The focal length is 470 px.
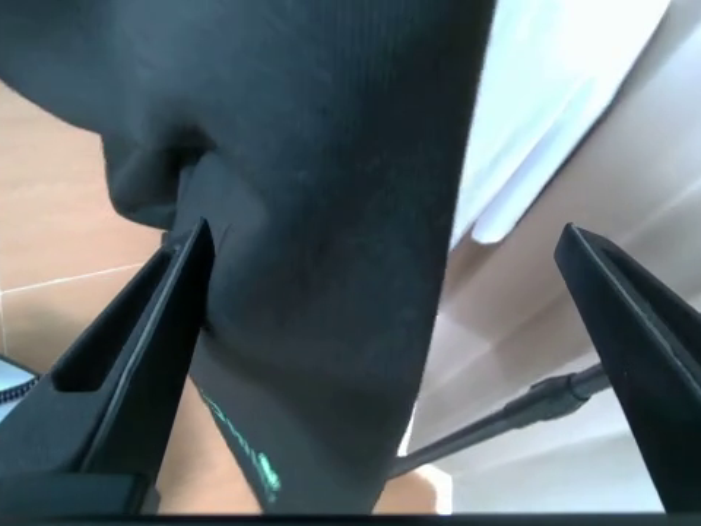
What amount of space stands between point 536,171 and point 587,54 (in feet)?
0.448

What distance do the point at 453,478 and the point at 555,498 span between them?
13.84 inches

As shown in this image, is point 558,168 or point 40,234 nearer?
point 558,168

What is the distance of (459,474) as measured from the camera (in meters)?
1.052

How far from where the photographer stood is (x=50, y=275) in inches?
42.44

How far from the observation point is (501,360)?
0.818 metres

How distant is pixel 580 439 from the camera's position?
0.722 metres

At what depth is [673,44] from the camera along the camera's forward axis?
0.407 m

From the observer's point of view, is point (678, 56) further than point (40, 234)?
No

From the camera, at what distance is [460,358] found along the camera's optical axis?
942 millimetres

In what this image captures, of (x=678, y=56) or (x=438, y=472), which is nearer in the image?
(x=678, y=56)

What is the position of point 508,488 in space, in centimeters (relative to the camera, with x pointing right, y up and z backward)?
(29.9, -42.7, -88.0)

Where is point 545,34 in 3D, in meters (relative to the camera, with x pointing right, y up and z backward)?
(0.186, 0.218, -0.445)

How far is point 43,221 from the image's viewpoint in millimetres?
1134

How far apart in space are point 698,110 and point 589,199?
14.4cm

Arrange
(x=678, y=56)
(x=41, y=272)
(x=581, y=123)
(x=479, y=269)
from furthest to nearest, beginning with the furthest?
(x=41, y=272), (x=479, y=269), (x=581, y=123), (x=678, y=56)

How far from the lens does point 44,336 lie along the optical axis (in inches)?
39.73

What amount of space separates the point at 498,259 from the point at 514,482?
46.7 cm

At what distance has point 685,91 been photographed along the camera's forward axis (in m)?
0.427

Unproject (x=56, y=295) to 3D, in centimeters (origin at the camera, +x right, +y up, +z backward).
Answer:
(-66.9, -7.5, -105.8)

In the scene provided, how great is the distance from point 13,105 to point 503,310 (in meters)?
1.369

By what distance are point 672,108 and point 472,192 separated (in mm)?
234

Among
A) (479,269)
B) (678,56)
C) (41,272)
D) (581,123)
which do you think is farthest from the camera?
(41,272)
